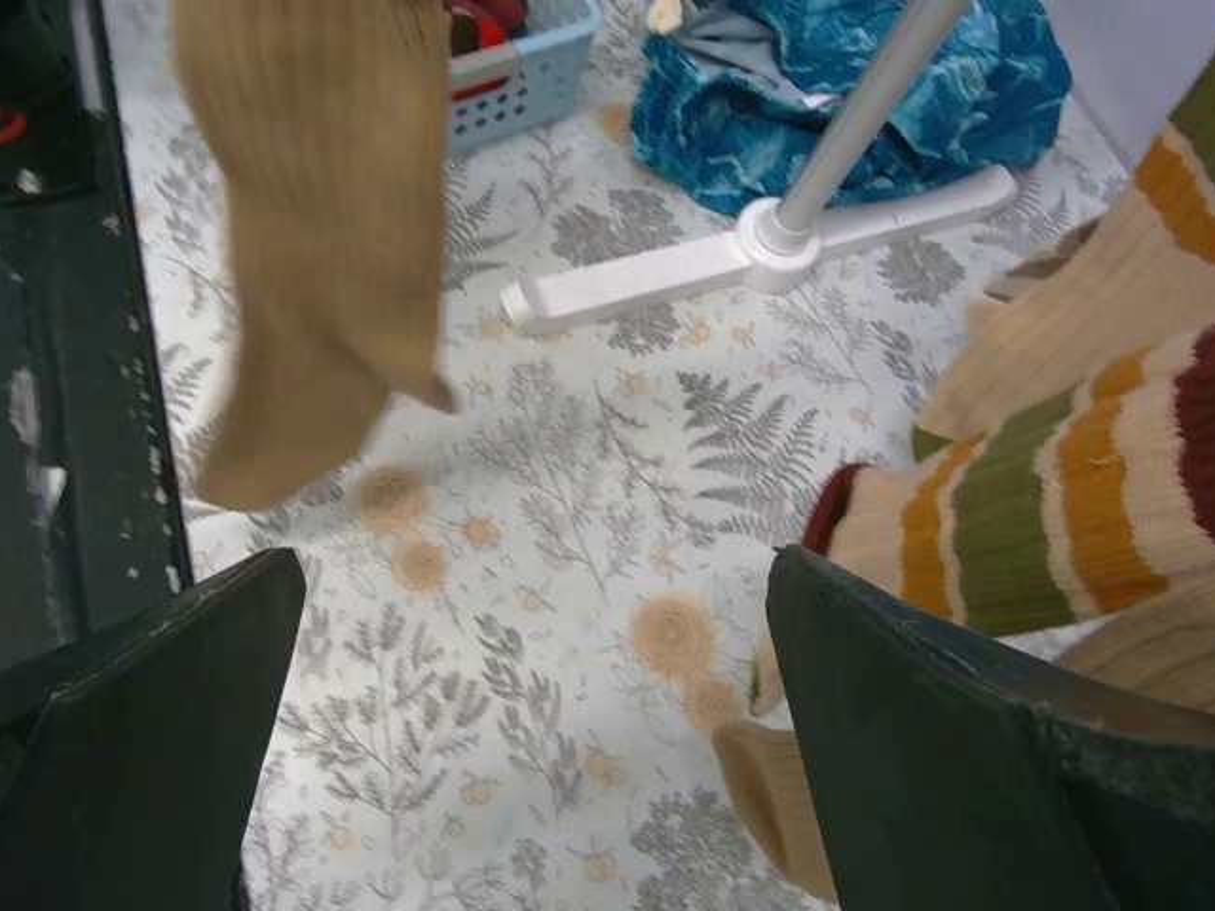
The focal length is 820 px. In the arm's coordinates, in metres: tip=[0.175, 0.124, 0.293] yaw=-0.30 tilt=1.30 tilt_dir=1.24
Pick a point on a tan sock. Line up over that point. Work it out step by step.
Tan sock: pixel (1212, 236)
Spot straight below the gripper: (484, 738)
Error right in the image ≈ 0.251 m
Error up in the image ≈ 0.149 m
Image right, in the arm's axes = (cos(yaw), sin(yaw)) = (cos(-0.30), sin(-0.30)) = (0.955, -0.296)
Image up, in the arm's axes = (-sin(yaw), cos(yaw)) = (0.296, 0.955)
Move = error right × image right + error up × image up = 0.251 × (0.955, -0.296) + 0.149 × (0.296, 0.955) = (0.284, 0.068) m
New position = tip + move = (0.175, 0.124) + (0.284, 0.068) = (0.459, 0.192) m
Length of the move = √(0.284² + 0.068²) = 0.292 m
Already lined up (within 0.02 m)? 0.292 ≥ 0.02, so no
